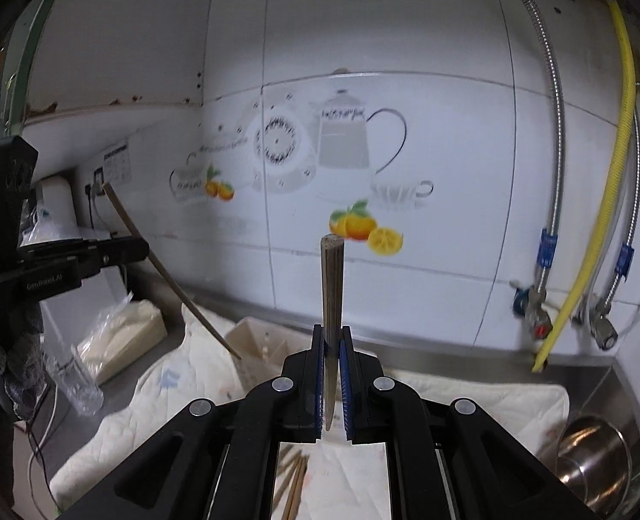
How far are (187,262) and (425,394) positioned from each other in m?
0.511

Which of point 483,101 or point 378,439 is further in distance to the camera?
point 483,101

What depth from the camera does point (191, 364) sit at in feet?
1.447

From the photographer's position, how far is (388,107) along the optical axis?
267 mm

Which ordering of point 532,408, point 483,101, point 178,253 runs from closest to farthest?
point 483,101 → point 532,408 → point 178,253

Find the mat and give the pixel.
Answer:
[479,400]

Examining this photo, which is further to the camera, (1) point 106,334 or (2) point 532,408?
(1) point 106,334

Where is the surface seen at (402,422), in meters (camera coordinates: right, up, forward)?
(0.022, -0.043, 0.058)

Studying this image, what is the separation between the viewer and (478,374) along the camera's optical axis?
316mm

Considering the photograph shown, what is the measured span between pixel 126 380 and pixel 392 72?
692 mm

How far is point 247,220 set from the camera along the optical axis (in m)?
0.405

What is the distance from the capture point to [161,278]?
55.7 centimetres

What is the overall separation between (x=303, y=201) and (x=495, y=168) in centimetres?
25.3

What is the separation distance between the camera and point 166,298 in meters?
0.545

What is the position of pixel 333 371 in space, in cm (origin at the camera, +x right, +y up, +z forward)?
(0.6, -5.1, 11.3)

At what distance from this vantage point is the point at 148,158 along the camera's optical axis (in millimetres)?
447

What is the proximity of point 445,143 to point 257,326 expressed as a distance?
0.345m

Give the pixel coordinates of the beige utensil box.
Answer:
(260,345)

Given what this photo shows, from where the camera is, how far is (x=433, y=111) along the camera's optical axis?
0.249 metres
